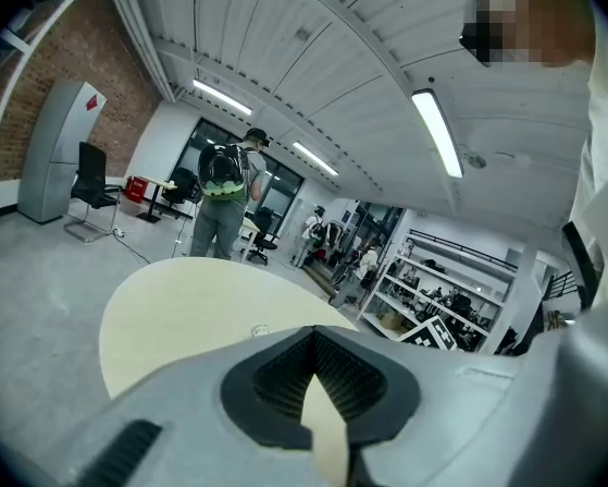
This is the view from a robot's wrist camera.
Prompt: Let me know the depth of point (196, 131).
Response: Around 3.58 meters

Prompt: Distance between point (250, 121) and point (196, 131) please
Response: Around 1.57 meters

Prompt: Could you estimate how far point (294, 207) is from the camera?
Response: Around 5.21 meters

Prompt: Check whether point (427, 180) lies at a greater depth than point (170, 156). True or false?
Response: False

